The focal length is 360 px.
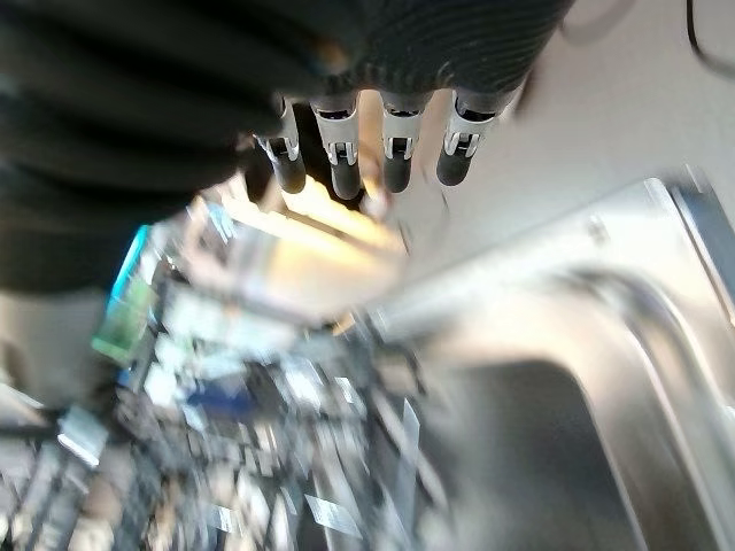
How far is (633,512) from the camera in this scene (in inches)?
9.17

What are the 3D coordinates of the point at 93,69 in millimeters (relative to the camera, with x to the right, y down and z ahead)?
(-30, -27, 43)

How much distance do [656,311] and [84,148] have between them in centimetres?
33.0

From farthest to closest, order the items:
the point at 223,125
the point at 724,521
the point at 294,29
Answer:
the point at 724,521, the point at 223,125, the point at 294,29

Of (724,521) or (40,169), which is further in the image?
(724,521)

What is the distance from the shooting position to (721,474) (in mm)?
207

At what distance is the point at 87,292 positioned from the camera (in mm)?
199

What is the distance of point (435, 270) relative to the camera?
0.469 meters

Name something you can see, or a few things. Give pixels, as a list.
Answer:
- blurred steel panel [577,375]

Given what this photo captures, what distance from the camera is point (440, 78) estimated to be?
66mm

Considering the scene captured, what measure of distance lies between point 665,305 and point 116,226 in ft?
1.073

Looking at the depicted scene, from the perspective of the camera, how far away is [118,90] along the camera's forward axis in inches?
1.84

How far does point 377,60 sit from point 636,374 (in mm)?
294

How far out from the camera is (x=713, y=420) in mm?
218

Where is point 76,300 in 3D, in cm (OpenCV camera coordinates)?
(-15.1, 0.3, 20.4)

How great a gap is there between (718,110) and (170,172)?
0.364m

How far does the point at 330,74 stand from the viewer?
0.059m

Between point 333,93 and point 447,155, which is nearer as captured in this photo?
point 333,93
